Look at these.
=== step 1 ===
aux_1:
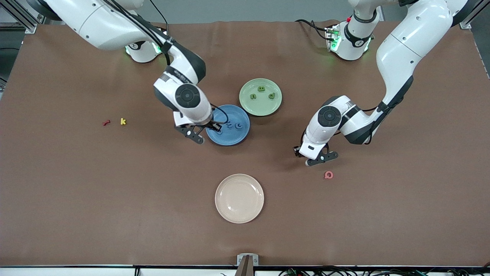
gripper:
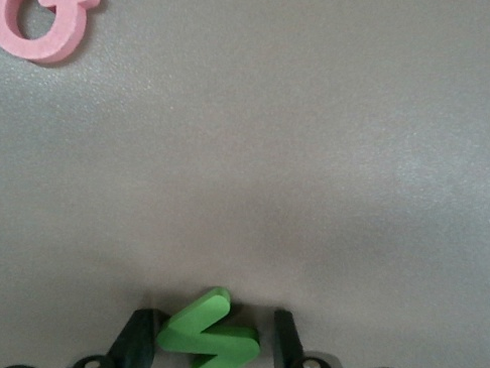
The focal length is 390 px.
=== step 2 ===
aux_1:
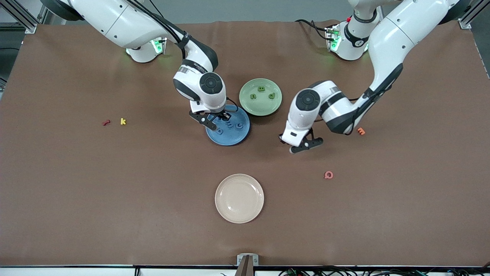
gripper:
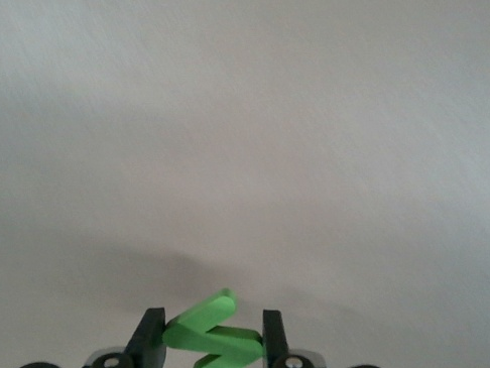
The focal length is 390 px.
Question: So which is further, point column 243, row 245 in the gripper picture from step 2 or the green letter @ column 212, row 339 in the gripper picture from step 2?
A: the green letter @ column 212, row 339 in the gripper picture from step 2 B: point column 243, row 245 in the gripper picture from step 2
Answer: B: point column 243, row 245 in the gripper picture from step 2

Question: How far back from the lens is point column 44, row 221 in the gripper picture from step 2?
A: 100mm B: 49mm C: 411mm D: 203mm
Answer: D: 203mm

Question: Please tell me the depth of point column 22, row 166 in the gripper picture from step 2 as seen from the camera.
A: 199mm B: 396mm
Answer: A: 199mm

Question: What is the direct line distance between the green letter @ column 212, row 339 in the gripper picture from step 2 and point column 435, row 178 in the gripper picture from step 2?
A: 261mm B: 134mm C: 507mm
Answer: B: 134mm

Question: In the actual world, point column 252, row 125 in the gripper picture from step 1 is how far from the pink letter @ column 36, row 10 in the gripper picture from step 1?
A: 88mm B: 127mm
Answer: A: 88mm

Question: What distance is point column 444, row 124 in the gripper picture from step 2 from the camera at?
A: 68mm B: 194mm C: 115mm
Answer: B: 194mm

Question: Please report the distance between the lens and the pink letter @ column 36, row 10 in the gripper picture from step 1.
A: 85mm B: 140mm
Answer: B: 140mm

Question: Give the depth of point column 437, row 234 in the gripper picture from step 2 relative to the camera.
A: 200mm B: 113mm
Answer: A: 200mm

